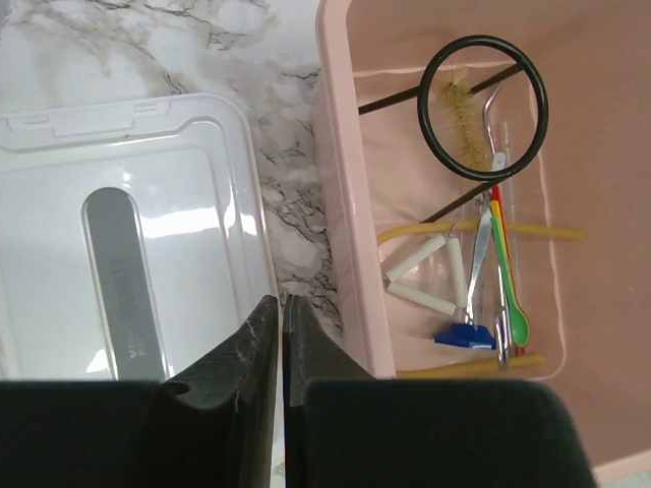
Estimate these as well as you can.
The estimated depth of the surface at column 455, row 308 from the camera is 37 cm.
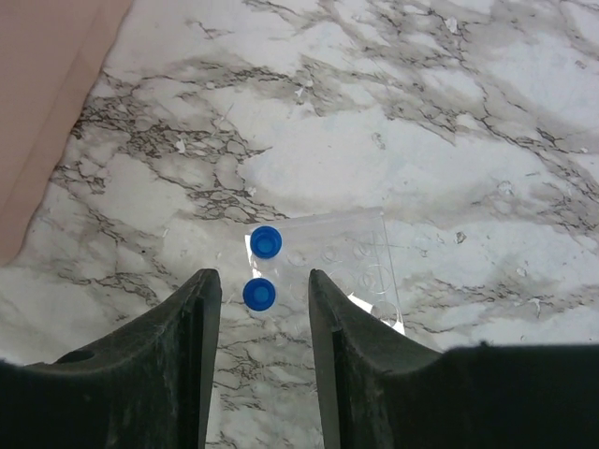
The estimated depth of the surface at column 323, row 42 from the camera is 28 cm.
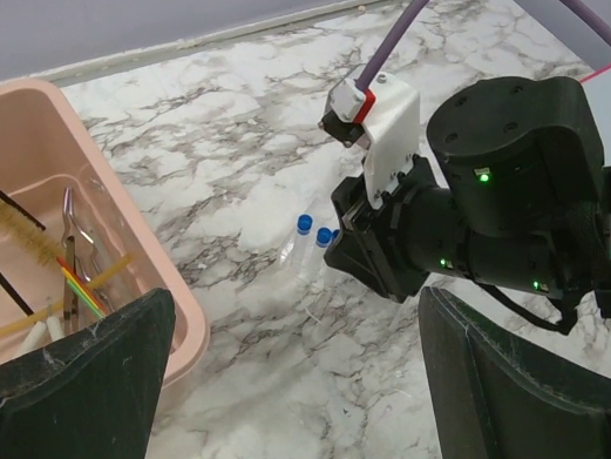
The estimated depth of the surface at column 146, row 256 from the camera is 36 cm.
